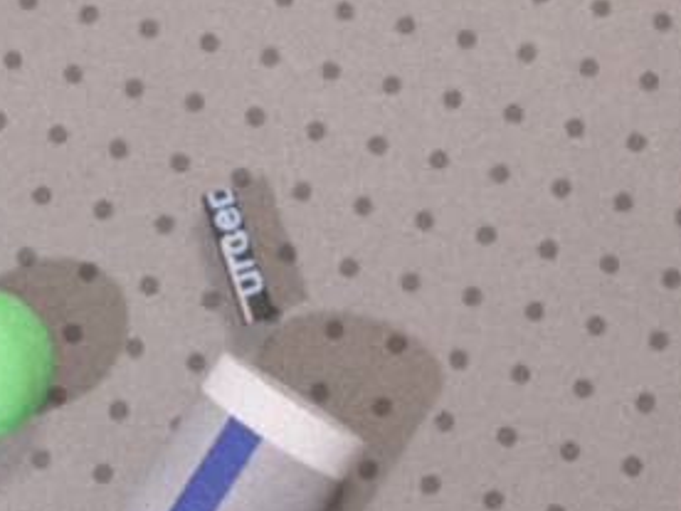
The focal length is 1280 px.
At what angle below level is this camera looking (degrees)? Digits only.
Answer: 87
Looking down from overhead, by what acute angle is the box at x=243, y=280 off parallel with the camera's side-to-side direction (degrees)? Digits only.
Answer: 71
